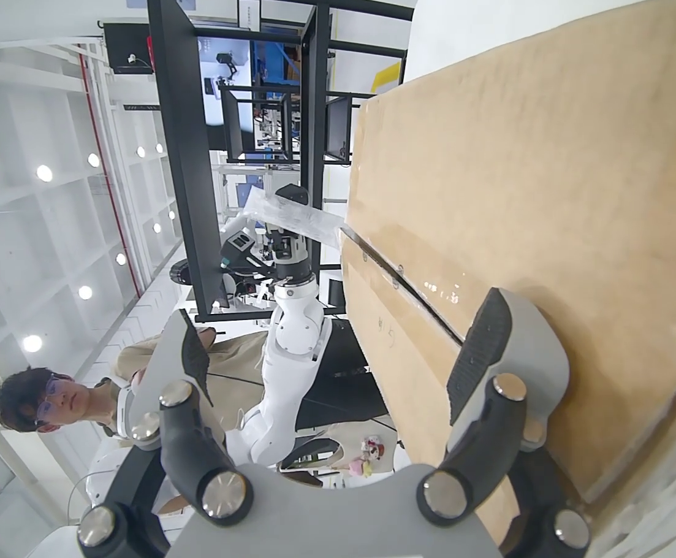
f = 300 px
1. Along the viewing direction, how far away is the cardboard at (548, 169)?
approx. 10.0 cm
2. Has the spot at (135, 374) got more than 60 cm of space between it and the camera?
yes
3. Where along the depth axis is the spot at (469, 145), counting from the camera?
approx. 13.6 cm
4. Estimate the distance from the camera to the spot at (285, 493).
approx. 6.2 cm
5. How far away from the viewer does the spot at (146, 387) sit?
approx. 8.3 cm
